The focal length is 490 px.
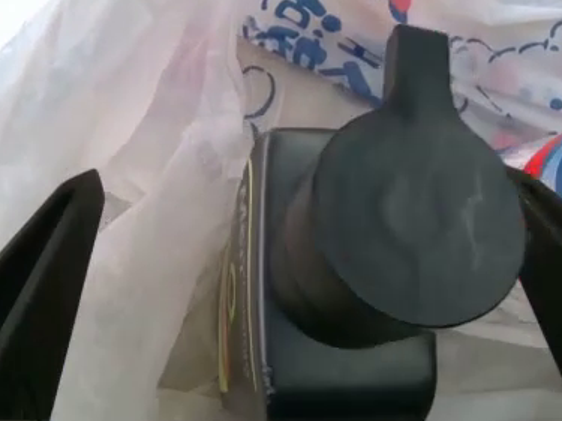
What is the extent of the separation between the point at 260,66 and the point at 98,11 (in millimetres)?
115

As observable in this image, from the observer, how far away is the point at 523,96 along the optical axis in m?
0.214

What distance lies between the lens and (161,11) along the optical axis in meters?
0.138

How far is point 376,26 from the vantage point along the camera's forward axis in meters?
0.216

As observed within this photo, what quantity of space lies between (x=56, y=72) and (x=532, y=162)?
0.178 m

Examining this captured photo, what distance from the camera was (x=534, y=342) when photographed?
0.179 m

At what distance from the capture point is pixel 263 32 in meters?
0.222

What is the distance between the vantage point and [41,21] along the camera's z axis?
0.104 m

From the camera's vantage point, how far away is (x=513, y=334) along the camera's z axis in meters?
0.181

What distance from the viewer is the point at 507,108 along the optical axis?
21.6 centimetres

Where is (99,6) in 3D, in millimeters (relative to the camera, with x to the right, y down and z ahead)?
(-44, -50, 116)

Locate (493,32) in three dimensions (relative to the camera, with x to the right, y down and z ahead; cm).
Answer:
(9.2, -7.8, 21.7)

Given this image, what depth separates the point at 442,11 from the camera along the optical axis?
21.8 centimetres

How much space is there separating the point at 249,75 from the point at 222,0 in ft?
0.197

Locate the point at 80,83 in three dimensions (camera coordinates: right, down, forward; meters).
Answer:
(-0.051, -0.032, 0.120)
